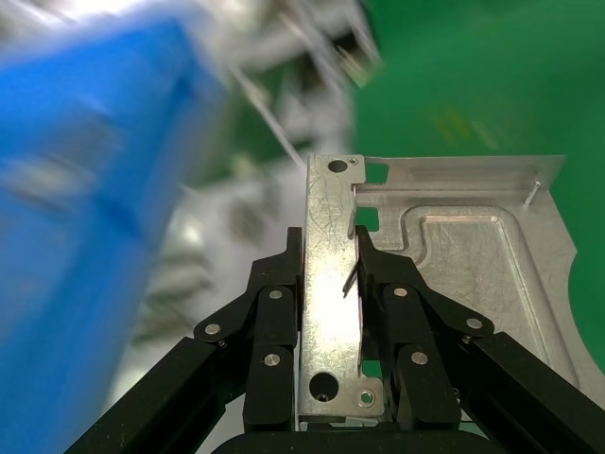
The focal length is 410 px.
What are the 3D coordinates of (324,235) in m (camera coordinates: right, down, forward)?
(0.008, 0.003, 0.155)

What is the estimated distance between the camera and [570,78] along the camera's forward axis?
1.615ft

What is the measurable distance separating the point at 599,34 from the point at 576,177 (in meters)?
0.23

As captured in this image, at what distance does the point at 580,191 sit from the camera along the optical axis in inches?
16.00

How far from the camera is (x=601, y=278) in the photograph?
353 mm

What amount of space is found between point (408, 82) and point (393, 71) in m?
0.05

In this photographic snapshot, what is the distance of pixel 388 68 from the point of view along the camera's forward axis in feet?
2.17

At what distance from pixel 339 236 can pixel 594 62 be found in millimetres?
515

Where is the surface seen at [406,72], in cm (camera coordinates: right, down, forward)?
(16.0, -23.9, 63.8)

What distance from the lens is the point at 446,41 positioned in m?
0.64

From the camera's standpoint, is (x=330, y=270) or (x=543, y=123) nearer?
(x=330, y=270)

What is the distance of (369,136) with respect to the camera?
0.59 metres

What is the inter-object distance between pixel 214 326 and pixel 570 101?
0.52m

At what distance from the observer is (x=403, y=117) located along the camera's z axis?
0.58m

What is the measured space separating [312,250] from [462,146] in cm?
41.6

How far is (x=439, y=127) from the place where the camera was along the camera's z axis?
1.772 ft

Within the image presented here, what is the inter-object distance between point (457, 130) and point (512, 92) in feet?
0.28

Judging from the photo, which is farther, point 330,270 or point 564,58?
point 564,58

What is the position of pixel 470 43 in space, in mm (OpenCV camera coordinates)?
(249, -272, 612)

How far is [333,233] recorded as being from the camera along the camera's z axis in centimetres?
15.5
